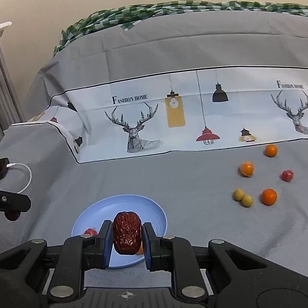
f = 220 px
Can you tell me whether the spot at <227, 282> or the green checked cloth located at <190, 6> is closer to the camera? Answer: The closer one is the spot at <227, 282>.
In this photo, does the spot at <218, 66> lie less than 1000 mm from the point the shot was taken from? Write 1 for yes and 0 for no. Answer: 1
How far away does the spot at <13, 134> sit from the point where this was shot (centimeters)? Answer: Roughly 62.1 cm from the viewpoint.
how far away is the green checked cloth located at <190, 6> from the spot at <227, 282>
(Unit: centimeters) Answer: Just about 93.8 cm.
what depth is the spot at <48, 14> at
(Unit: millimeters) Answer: Roughly 828 mm from the viewpoint.
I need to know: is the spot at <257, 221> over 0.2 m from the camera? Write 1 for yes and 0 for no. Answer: 1
